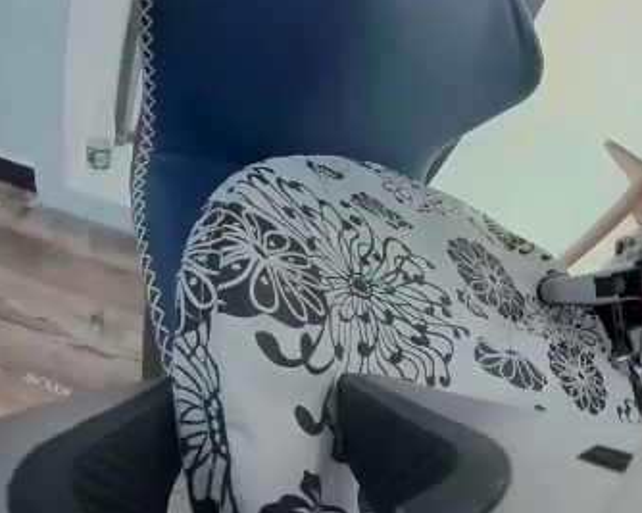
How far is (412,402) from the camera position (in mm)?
74

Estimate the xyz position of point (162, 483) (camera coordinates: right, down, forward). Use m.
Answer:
(-0.045, 0.071, 0.068)

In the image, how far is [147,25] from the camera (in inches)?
4.58

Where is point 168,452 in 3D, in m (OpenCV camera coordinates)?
(-0.044, 0.062, 0.072)

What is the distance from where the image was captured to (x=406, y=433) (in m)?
0.07

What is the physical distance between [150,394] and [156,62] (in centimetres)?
17.8

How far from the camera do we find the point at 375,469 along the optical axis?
0.250 ft

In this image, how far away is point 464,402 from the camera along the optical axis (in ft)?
0.24

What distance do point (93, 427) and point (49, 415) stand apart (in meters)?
0.01

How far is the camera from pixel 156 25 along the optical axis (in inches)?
4.65

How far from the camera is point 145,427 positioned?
0.202 feet

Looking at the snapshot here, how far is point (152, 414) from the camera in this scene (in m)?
0.07

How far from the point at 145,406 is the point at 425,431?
70 millimetres

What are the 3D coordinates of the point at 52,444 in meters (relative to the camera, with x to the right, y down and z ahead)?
(-0.052, 0.041, 0.038)

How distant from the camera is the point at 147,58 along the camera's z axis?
0.428 feet
